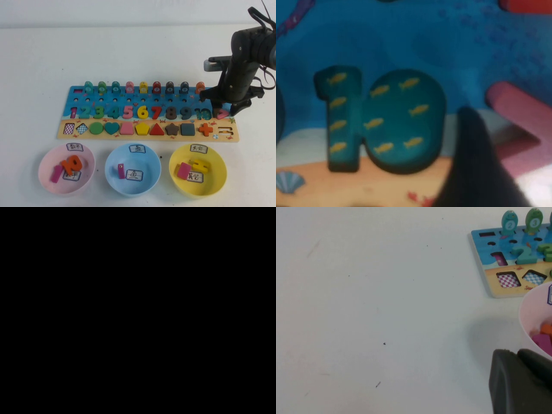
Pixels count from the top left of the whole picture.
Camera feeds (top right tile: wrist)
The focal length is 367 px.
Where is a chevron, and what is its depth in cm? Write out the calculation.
Location: (540, 125)
Opposite edges: (520, 89), (549, 163)
Apparent size = sqrt((549 - 520)^2 + (163 - 89)^2) = 79 px
Actual size ≈ 2.7 cm
Distance = focal length * actual size / apparent size = 367 * 2.7 / 79 = 12.5 cm
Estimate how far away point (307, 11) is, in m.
0.110
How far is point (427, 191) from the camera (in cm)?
13.1
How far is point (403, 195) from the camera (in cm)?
13.1
